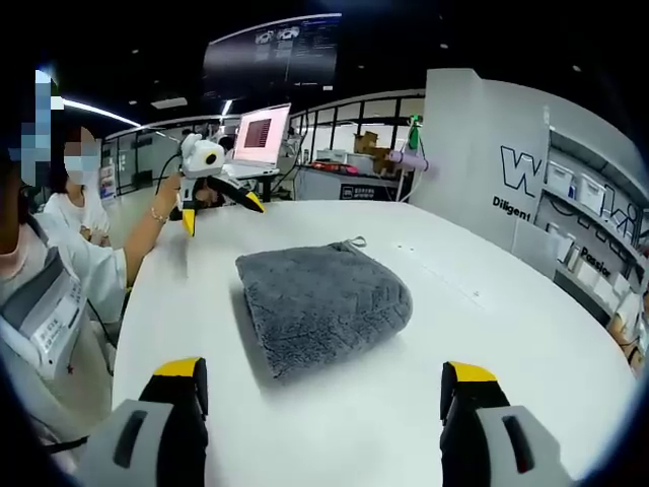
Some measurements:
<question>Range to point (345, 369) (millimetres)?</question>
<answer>208 millimetres</answer>
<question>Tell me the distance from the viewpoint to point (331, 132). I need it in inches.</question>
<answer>183.3 inches</answer>
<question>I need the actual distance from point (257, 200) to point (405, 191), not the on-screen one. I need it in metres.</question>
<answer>2.603 metres</answer>
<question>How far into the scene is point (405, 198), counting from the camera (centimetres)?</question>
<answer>253.6 centimetres</answer>
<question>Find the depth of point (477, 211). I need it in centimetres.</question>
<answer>198.1 centimetres</answer>
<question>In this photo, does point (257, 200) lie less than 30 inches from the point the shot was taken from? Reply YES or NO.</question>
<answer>YES</answer>
